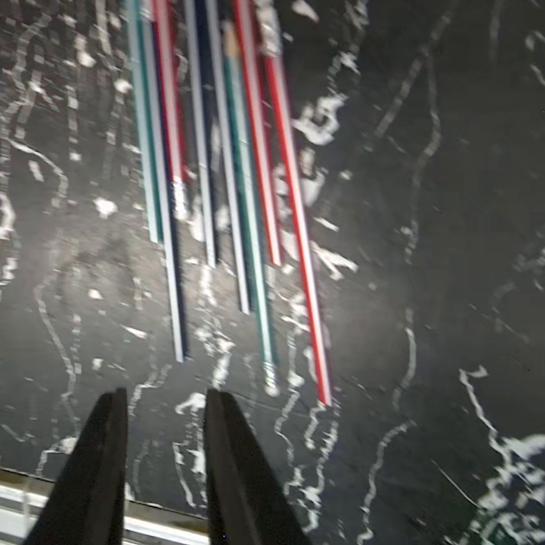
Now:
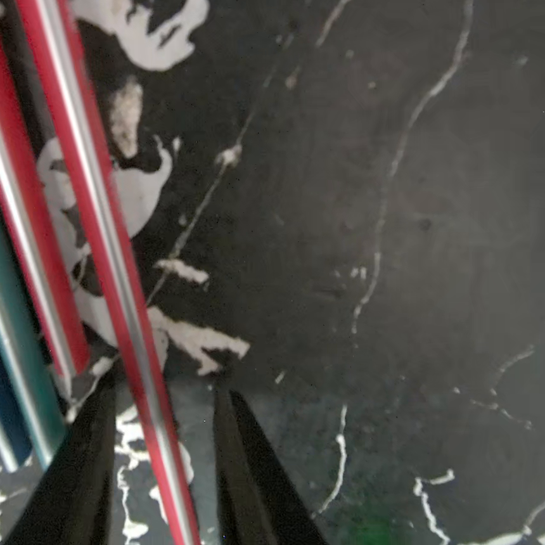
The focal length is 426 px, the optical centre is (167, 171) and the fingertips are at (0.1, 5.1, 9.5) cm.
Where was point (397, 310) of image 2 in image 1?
[429, 254]
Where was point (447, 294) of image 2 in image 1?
[453, 247]
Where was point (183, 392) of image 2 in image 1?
[324, 289]
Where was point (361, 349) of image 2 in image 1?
[413, 274]
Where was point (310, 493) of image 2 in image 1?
[395, 370]
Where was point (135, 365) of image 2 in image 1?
[304, 271]
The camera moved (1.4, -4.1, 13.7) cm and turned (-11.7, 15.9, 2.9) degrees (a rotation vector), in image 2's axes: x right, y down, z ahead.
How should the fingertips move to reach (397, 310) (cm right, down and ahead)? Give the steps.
Same point in image 1: (429, 254)
Lens distortion: small
Corrected for the turn = (429, 254) rotated by (11.7, -15.9, -2.9) degrees = (285, 152)
Disparity in y = 152 - 310 = -158 px
Pixels from centre = 152 - 171 = -19 px
Depth = (focal length * move down - pixels from centre * move ahead) / disparity = (426 * (-4.1) - (-19) * 13.7) / (-158) = (-1746.6 - (-260.3)) / (-158) = -1486.3 / (-158) = 9.4 cm
Right of the camera ≈ 5.1 cm
Down from the camera ≈ 2.9 cm
Offset = (right, down, depth) - fingertips = (5.1, 2.9, 9.4) - (0.1, 5.1, 9.5) = (5.0, -2.2, -0.1) cm
Is that point where the fingertips would close? no
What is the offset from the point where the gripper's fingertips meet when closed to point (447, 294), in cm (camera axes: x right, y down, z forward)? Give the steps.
Same point in image 1: (453, 247)
Lens distortion: small
Corrected for the turn = (453, 247) rotated by (11.7, -15.9, -2.9) degrees = (304, 145)
Disparity in y = 145 - 294 = -149 px
Pixels from centre = 145 - 171 = -26 px
Depth = (focal length * move down - pixels from centre * move ahead) / disparity = (426 * (-4.1) - (-26) * 13.7) / (-149) = (-1746.6 - (-356.2)) / (-149) = -1390.4 / (-149) = 9.3 cm
Right of the camera ≈ 6.1 cm
Down from the camera ≈ 2.5 cm
Offset = (right, down, depth) - fingertips = (6.1, 2.5, 9.3) - (0.1, 5.1, 9.5) = (6.0, -2.6, -0.2) cm
Is that point where the fingertips would close? no
